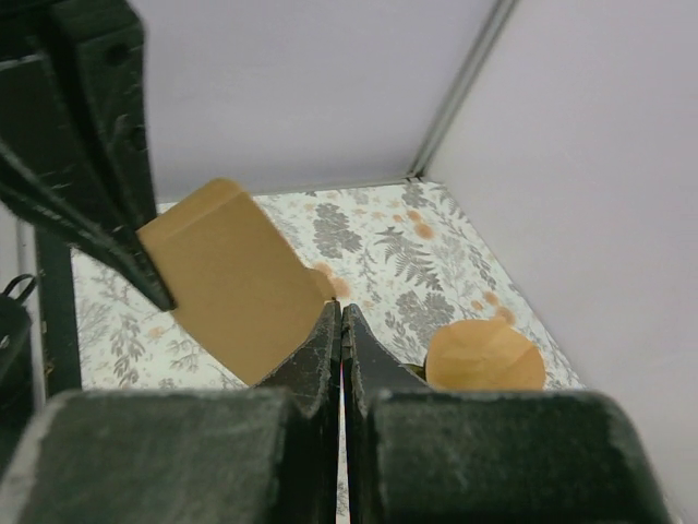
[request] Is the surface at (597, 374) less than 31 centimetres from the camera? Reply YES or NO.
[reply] NO
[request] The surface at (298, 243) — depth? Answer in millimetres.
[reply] About 713 millimetres from the camera.
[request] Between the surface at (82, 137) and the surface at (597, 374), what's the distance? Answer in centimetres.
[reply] About 77.6 centimetres apart.
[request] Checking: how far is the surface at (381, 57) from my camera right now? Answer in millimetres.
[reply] The camera is 708 millimetres from the surface at (381, 57).
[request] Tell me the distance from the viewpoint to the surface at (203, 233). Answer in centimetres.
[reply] About 15.2 centimetres from the camera.
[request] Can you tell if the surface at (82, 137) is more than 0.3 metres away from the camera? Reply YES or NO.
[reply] NO
